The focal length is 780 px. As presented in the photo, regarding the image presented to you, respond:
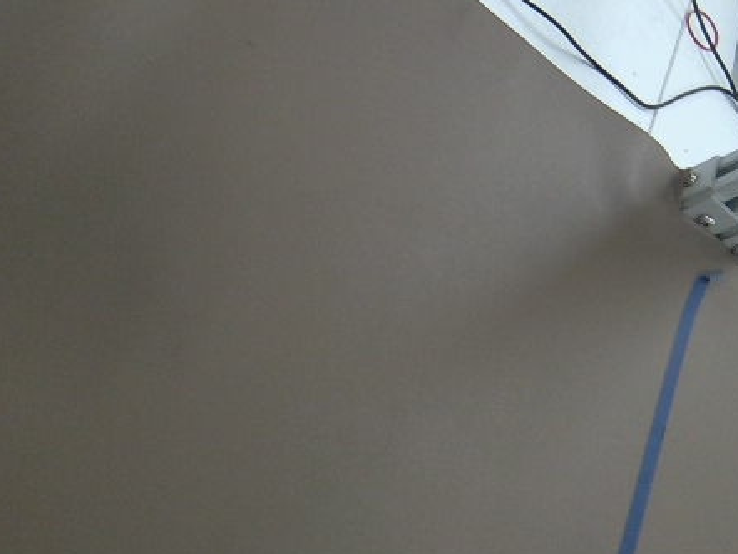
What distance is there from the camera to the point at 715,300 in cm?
44.8

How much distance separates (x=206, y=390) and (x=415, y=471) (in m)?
0.095

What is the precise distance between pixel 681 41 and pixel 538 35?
176 millimetres

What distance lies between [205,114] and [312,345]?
106 mm

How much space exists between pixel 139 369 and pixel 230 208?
7.6 centimetres

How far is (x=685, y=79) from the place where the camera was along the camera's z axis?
2.215 feet

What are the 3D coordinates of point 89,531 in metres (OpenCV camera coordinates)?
(-0.094, 0.086, 0.264)

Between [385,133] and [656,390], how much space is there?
0.198 m

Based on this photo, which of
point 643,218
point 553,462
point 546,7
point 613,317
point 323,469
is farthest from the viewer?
point 546,7

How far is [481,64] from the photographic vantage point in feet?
1.362

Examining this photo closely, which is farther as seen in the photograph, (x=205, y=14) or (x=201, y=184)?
(x=205, y=14)

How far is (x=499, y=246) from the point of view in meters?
0.385

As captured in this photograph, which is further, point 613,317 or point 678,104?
point 678,104

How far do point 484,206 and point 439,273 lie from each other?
0.049m

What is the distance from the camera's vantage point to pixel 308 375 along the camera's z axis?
31.8 cm

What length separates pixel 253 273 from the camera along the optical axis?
32.0 cm

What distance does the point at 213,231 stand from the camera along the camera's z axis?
1.042ft

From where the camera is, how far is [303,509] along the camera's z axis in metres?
0.300

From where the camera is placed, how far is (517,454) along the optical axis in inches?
13.90

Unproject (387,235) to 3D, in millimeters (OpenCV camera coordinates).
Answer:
(9, -19, 356)

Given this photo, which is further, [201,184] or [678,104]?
[678,104]

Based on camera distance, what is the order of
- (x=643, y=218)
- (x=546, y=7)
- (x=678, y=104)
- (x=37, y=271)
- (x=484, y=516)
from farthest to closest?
(x=678, y=104) > (x=546, y=7) > (x=643, y=218) > (x=484, y=516) > (x=37, y=271)

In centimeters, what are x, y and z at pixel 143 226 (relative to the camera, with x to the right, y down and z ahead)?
(-8.6, -1.9, 30.5)
